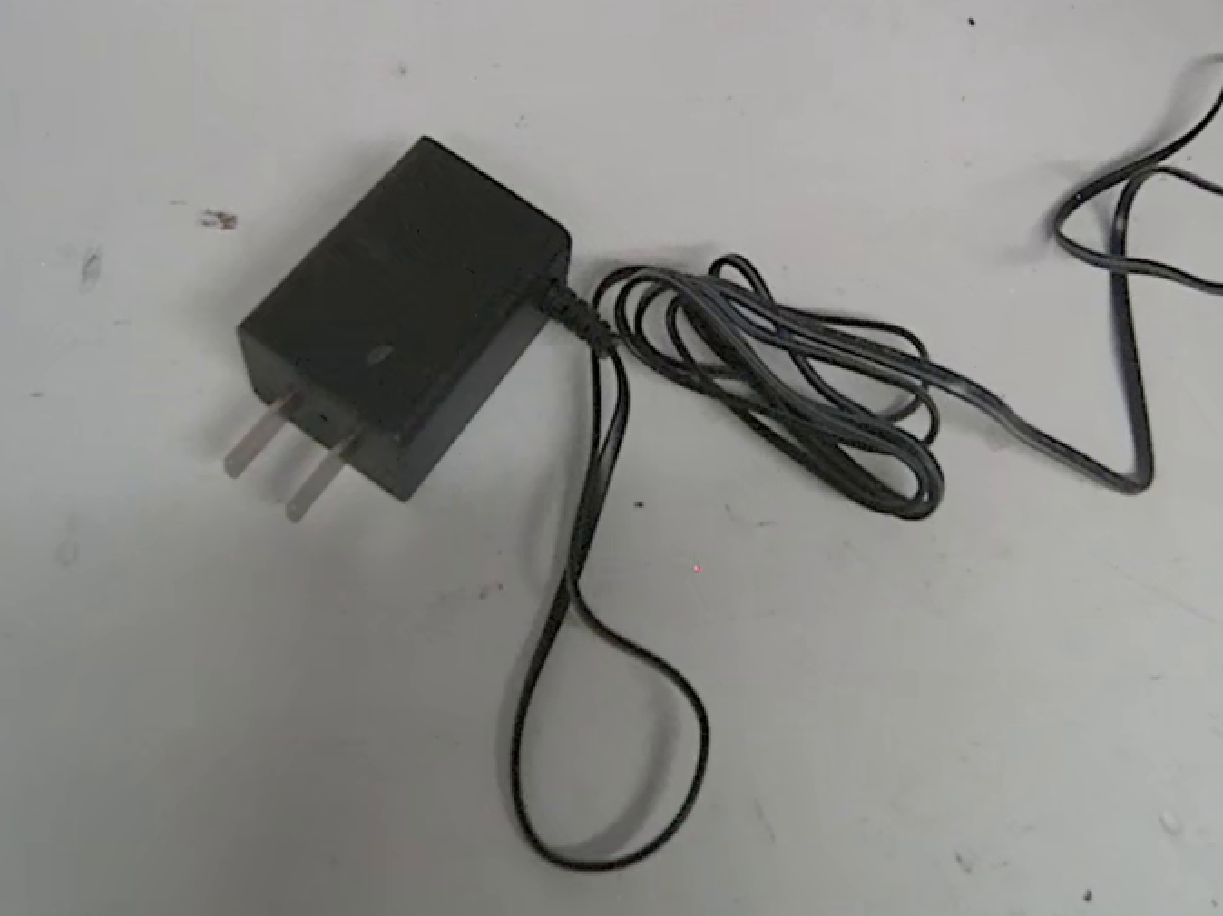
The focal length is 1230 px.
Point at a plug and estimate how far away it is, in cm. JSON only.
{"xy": [383, 340], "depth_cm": 20.2}
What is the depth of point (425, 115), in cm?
25.9
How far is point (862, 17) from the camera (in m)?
0.297
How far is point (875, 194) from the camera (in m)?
0.269
